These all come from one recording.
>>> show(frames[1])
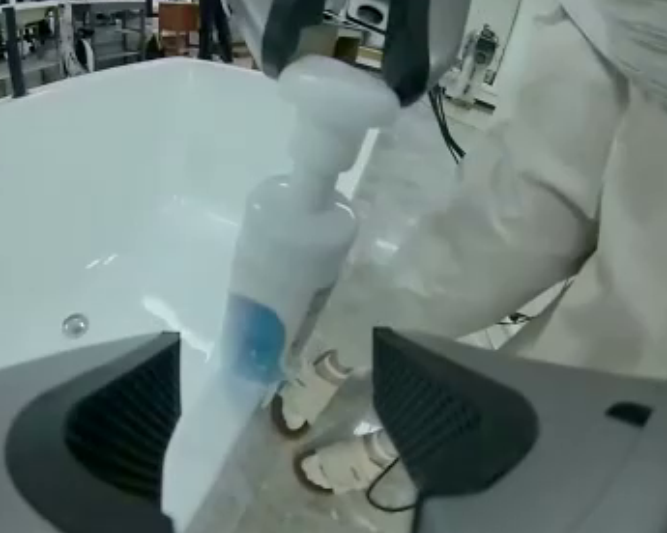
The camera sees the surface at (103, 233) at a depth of 0.661 m.
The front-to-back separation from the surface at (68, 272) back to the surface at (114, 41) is 1.250 m.
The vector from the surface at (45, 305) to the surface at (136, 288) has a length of 0.239 m.
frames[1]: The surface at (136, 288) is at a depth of 0.672 m.
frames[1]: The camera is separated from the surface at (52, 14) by 1.104 m.
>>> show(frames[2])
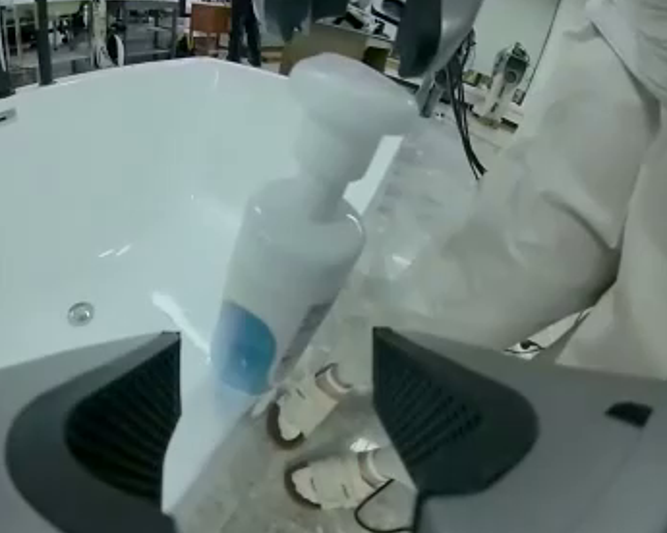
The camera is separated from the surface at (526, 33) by 3.729 m.
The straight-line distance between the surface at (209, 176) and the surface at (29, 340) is 0.721 m.
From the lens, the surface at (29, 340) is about 0.463 m away.
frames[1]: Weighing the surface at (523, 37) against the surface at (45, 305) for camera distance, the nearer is the surface at (45, 305).
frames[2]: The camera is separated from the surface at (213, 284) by 0.768 m.
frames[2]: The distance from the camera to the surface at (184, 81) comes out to 0.688 m.
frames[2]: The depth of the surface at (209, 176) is 0.903 m.
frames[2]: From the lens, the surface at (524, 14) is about 3.532 m away.
